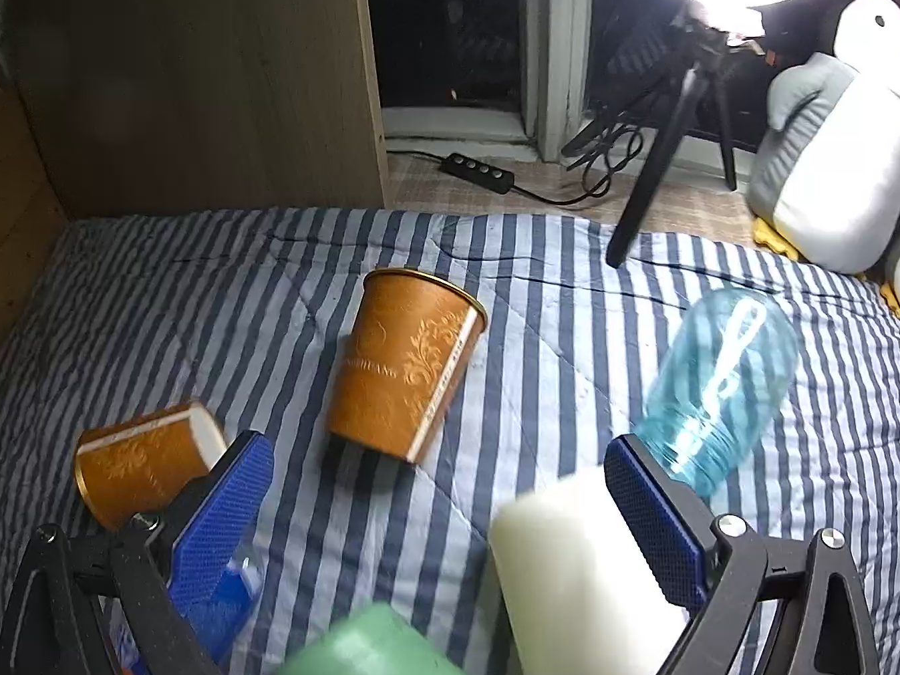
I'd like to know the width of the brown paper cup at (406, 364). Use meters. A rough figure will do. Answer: The brown paper cup at (406, 364): about 0.06 meters.
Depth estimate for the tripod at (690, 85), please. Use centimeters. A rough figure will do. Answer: 22 centimeters, roughly.
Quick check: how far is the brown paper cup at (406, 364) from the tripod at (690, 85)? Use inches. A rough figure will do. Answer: Best guess: 11 inches.
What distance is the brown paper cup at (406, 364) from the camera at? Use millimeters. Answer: Estimated at 192 millimeters.
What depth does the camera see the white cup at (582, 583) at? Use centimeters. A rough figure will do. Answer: I'd estimate 12 centimeters.
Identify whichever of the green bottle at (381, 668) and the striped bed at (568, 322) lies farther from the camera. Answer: The striped bed is further away.
